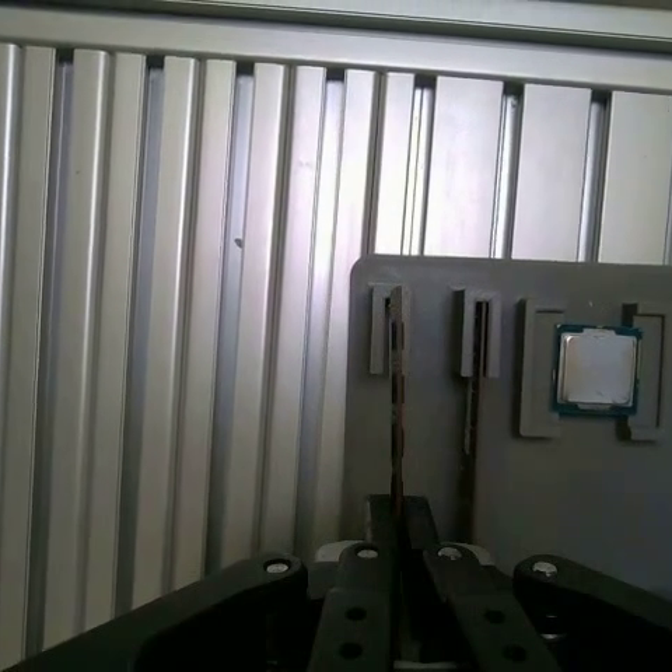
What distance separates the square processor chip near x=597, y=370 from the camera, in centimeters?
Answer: It's 22.9 cm away.
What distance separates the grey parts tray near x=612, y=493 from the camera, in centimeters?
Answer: It's 24.3 cm away.
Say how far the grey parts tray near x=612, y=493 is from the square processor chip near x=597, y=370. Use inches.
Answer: About 2.3 in apart.
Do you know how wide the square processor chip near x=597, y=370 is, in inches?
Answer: The square processor chip near x=597, y=370: about 1.3 in.
